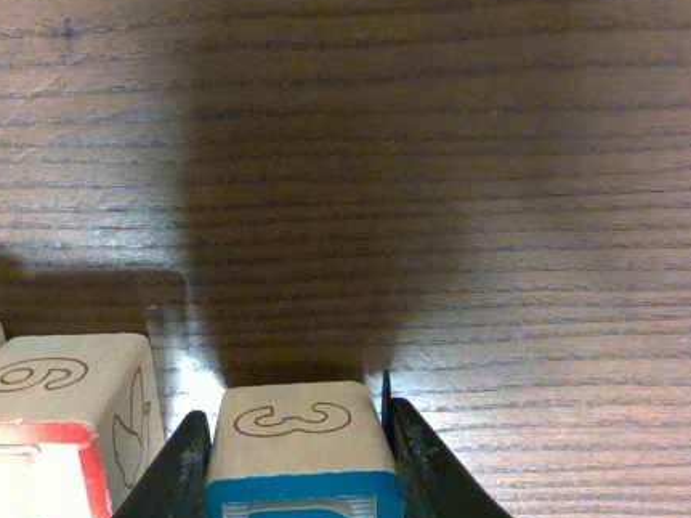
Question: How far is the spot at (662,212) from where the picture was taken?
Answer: The spot at (662,212) appears at a camera distance of 10.4 cm.

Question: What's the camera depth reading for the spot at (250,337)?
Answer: The camera sees the spot at (250,337) at a depth of 10.5 cm.

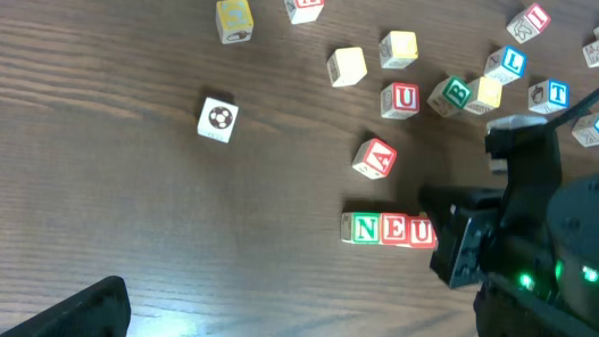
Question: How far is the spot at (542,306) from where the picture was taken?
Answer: The spot at (542,306) appears at a camera distance of 7.4 cm.

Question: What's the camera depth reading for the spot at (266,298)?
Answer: The camera sees the spot at (266,298) at a depth of 35.5 cm.

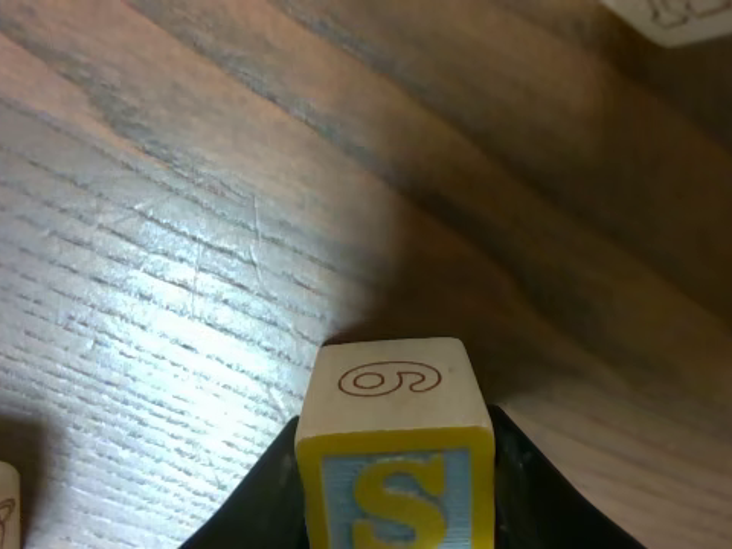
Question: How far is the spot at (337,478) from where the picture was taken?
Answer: The spot at (337,478) appears at a camera distance of 7.6 cm.

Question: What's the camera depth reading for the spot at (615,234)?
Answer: The camera sees the spot at (615,234) at a depth of 9.3 cm.

